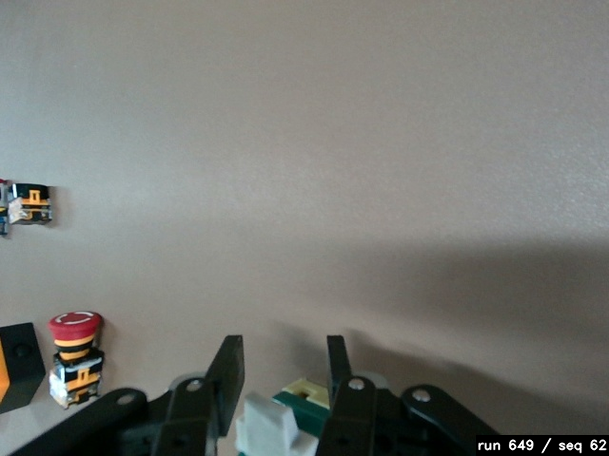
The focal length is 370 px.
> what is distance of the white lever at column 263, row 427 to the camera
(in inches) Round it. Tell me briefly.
Around 6 inches.
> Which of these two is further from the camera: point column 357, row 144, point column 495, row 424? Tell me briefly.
I think point column 357, row 144.
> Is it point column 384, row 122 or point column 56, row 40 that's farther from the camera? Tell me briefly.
Point column 56, row 40, by depth.
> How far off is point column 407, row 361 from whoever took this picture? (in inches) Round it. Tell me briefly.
Approximately 6 inches.
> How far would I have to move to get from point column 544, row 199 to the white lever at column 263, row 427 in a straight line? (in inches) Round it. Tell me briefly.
5 inches or so.
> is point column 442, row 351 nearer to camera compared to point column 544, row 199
No
